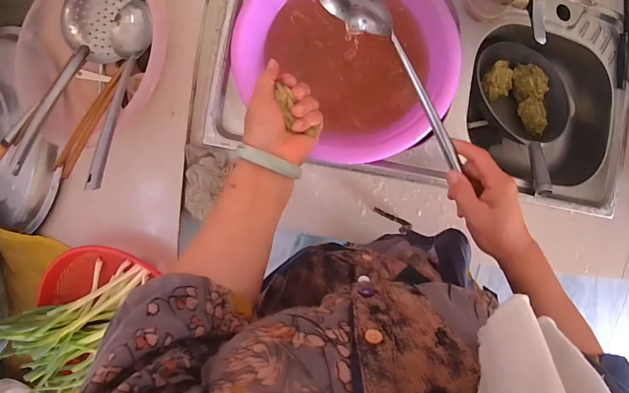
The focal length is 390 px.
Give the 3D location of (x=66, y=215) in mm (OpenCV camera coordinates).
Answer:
(-452, 42, 614)

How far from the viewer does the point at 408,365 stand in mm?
226

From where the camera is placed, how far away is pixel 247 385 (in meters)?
0.22

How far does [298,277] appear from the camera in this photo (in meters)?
0.41

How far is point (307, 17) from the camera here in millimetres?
606

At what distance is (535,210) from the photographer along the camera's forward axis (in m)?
0.57

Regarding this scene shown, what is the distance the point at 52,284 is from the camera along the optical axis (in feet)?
1.95

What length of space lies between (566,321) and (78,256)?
729 mm

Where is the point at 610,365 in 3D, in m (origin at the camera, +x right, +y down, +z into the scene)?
(0.282, 0.167, 0.269)

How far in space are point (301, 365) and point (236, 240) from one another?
171 millimetres

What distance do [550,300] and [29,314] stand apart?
2.542ft

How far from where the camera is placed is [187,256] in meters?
0.37

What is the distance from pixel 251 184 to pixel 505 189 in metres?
0.26

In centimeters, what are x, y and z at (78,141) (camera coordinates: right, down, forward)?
(-33.2, -7.3, 47.8)

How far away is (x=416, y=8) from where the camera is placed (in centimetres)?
55.2

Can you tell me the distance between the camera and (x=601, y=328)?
45.36 inches

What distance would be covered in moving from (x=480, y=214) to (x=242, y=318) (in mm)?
252

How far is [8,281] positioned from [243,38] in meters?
0.69
